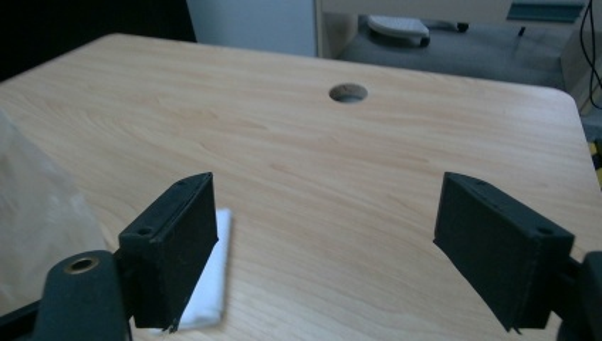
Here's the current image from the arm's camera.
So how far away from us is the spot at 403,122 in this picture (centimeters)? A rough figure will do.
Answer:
35 cm
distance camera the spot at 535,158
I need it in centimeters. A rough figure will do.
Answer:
29 cm
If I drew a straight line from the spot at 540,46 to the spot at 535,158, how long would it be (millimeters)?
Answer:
1900 mm
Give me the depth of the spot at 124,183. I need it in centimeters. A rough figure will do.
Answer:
31 cm
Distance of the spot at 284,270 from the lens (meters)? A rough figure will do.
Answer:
0.23 m
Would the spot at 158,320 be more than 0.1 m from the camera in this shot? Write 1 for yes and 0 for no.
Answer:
0
